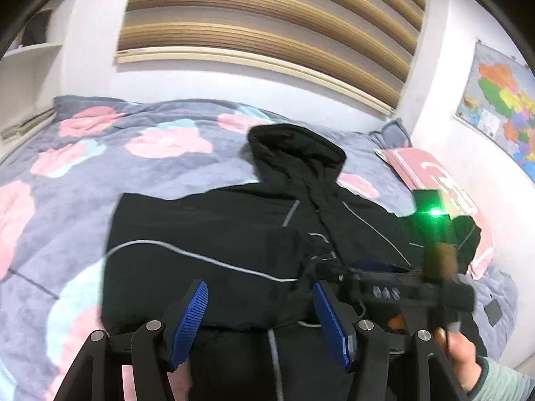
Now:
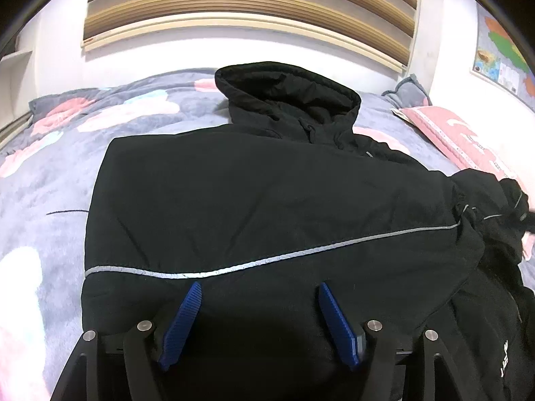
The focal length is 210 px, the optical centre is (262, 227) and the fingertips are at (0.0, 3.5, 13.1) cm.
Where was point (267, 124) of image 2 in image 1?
[283, 182]
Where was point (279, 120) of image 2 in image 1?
[291, 179]
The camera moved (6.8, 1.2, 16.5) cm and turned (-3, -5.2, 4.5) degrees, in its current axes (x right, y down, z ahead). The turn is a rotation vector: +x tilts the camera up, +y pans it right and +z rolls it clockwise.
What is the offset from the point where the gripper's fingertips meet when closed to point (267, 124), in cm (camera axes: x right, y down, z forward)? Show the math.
Match in image 1: (283, 182)
Lens distortion: too large to triangulate
Depth ≈ 24.6 cm
Right of the camera ≈ 0.6 cm
Down from the camera ≈ -13.2 cm
From the fingertips = (right, down, depth) − fingertips = (0.6, -13.2, 24.6) − (0.0, 3.5, 13.1) = (0.6, -16.7, 11.5) cm
Is that point where the fingertips would close? no
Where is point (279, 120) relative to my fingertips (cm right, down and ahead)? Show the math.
Match in image 1: (291, 179)
Lens distortion: too large to triangulate
Depth ≈ 25.7 cm
Right of the camera ≈ 2.3 cm
Down from the camera ≈ -14.4 cm
From the fingertips = (right, down, depth) − fingertips = (2.3, -14.4, 25.7) − (0.0, 3.5, 13.1) = (2.3, -17.9, 12.6) cm
Is that point where the fingertips would close? no
